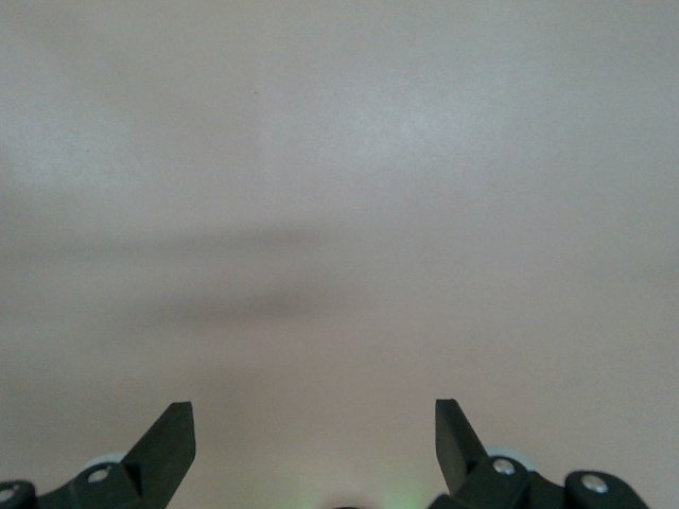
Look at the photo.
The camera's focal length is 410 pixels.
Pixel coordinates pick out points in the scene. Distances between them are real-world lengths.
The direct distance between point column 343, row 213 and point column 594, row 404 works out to five hundred nine millimetres.
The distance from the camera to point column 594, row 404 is six hundred fifty-six millimetres.
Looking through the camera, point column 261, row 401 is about six hundred fifty-two millimetres away.
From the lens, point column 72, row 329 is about six hundred twenty-two millimetres away.
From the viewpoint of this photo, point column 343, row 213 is five hundred ninety-one millimetres away.
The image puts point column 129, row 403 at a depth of six hundred forty-nine millimetres.
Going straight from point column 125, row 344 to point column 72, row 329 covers eighty-two millimetres.
